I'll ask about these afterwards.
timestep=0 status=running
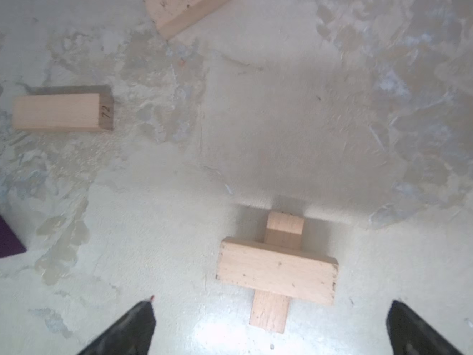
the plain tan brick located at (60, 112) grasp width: 26 mm
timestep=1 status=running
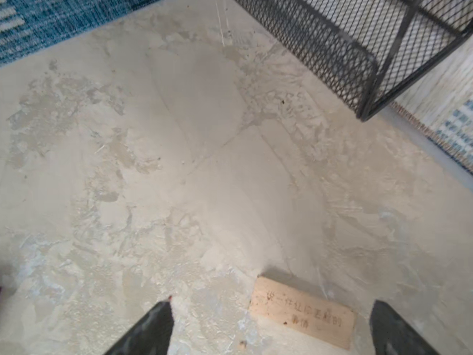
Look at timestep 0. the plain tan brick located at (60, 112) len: 78 mm
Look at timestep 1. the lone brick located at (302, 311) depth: 174 mm
